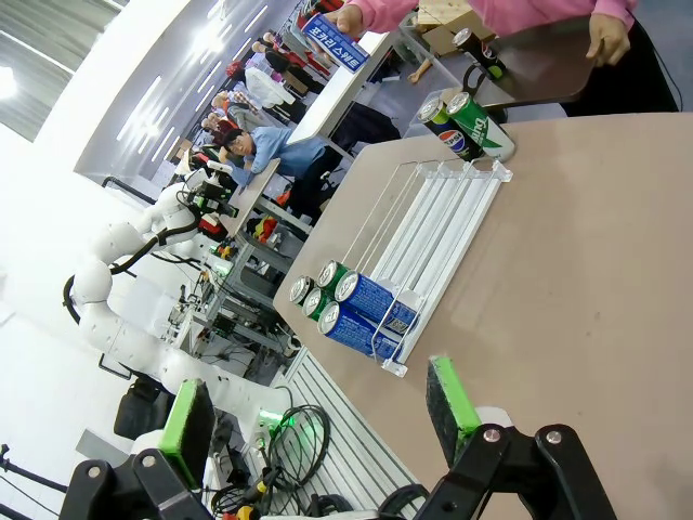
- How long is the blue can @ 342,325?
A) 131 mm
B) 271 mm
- A
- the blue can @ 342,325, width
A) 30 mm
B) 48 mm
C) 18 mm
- B
